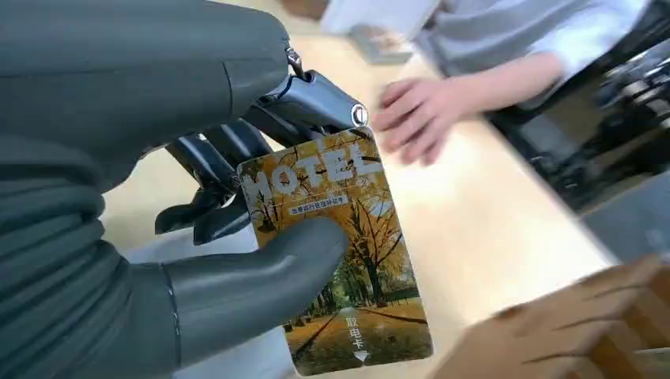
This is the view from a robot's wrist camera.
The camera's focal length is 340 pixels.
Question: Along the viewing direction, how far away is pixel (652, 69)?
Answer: 138.5 cm

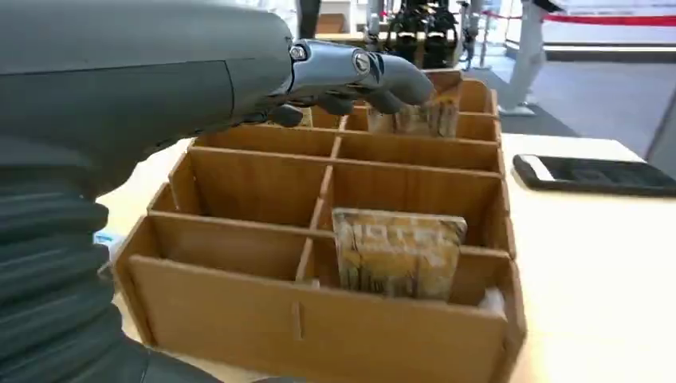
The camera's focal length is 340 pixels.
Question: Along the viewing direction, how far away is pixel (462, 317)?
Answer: 14.9 cm

